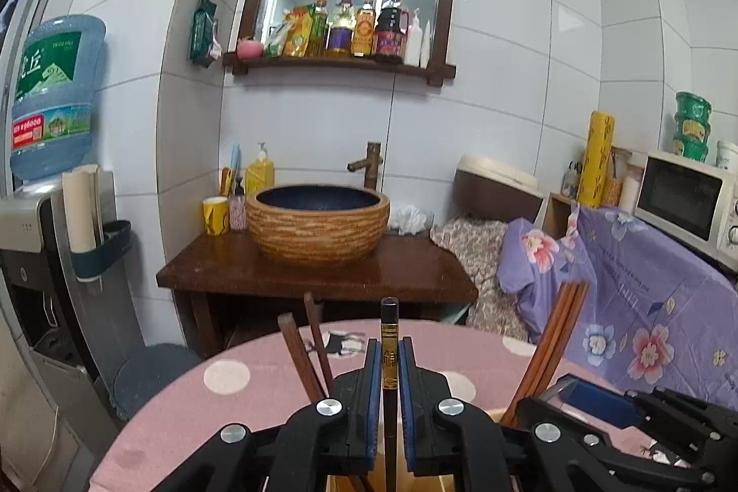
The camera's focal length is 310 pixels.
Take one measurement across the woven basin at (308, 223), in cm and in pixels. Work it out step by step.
Real span ≈ 33.4 cm
Opposite edges: (248, 223), (385, 226)
Span in pixels = √((385 - 248)² + (226 - 223)²) = 137 px
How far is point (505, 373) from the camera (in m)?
0.45
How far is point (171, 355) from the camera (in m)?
0.69
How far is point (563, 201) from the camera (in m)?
1.06
